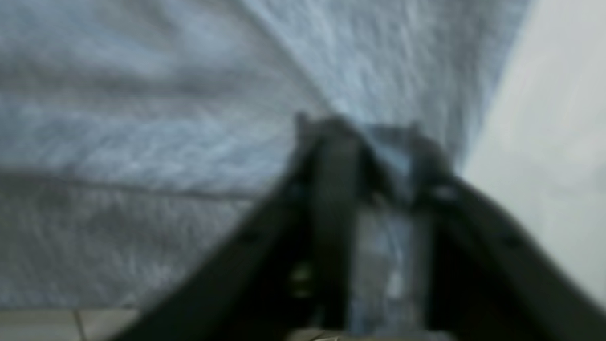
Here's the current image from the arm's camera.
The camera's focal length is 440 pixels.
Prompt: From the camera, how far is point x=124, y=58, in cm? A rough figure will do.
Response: 15 cm

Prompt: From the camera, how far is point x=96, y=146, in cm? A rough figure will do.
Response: 15 cm

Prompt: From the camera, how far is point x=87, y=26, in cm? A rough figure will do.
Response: 14 cm

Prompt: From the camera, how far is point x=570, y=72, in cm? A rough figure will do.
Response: 15 cm

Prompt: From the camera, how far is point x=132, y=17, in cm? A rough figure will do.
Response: 14 cm

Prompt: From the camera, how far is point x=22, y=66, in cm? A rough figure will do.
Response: 15 cm

